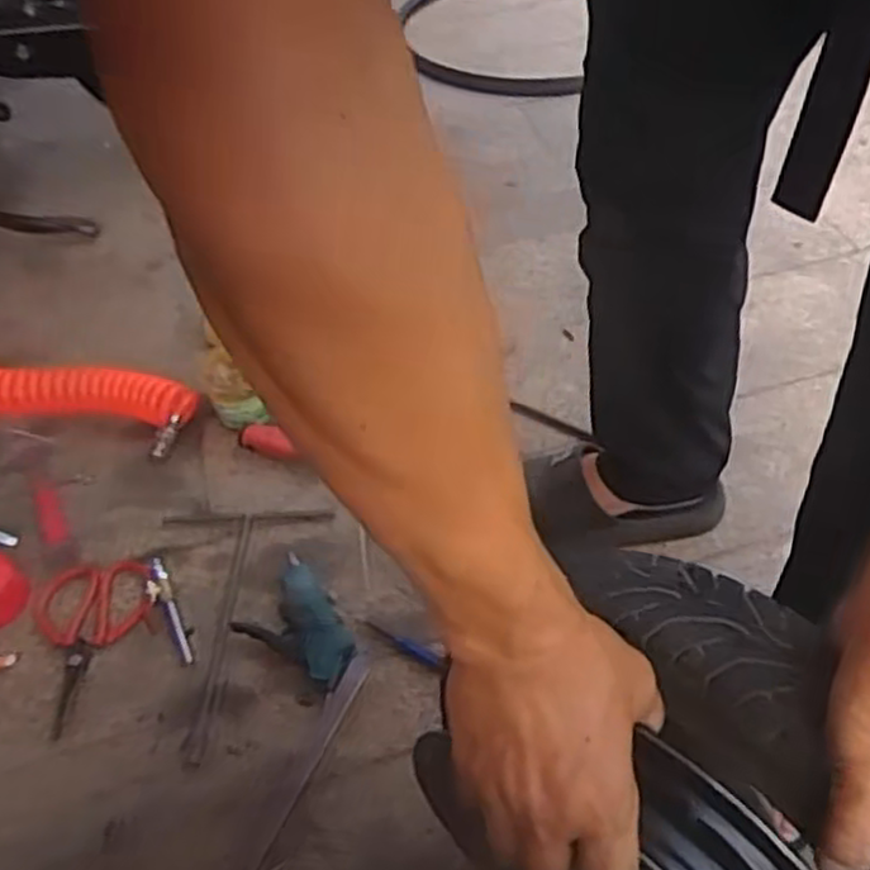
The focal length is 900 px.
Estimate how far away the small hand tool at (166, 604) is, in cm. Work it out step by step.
Opposite edges: (149, 557), (189, 666)
Physical size across the view ≈ 11.3 cm
Apparent size = √((189 - 149)² + (666 - 557)²) = 116 px
Distance = focal length · physical size / apparent size = 900 · 11.3 / 116 = 87.7 cm
